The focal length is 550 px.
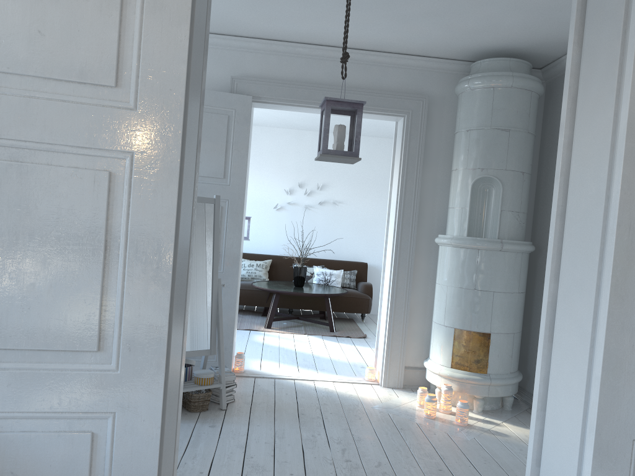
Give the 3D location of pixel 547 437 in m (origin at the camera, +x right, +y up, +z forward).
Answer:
(0.80, -0.67, 1.93)

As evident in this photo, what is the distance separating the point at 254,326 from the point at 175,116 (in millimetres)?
5603

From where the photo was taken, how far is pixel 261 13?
3.94 m

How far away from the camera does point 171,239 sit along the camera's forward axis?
1.53 metres

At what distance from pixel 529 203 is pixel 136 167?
406 centimetres

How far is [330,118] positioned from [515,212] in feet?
6.44

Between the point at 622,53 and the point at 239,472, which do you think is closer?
the point at 622,53

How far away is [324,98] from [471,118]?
179cm

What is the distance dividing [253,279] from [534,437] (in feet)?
20.9

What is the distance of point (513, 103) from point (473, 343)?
1.85 meters

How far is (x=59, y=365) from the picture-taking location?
58.4 inches

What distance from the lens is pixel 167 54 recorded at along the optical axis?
59.0 inches

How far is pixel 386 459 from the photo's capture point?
10.6 feet

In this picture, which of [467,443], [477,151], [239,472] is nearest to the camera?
[239,472]

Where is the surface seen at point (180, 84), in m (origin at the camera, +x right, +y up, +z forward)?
(-0.38, 0.45, 1.51)

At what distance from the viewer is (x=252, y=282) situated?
7.37m

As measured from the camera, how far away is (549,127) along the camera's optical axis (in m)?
4.64

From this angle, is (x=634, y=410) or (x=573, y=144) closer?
(x=634, y=410)

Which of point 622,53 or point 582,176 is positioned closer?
point 622,53

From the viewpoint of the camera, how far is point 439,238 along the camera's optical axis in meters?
4.42

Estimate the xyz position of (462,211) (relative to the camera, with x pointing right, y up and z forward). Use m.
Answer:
(1.14, 0.29, 4.32)

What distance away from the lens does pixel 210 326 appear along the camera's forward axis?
3.90m

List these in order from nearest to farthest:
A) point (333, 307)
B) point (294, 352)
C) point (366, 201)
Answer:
point (294, 352) → point (333, 307) → point (366, 201)
